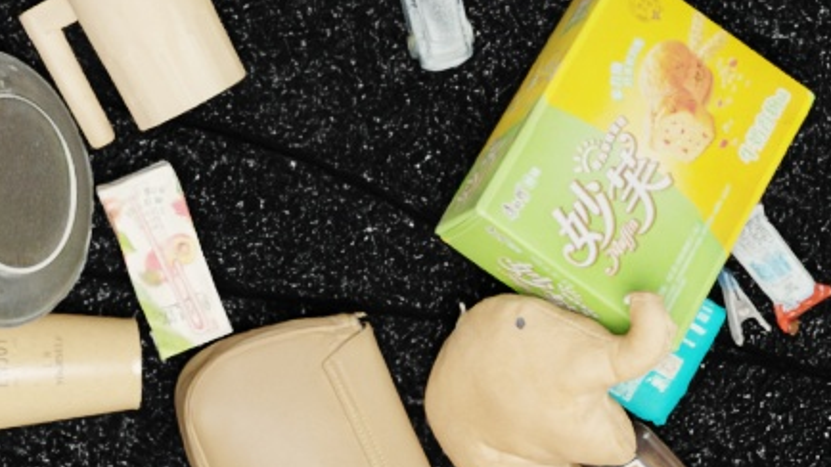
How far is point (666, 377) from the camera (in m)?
1.152
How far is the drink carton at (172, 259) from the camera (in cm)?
117.0
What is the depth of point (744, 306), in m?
1.179
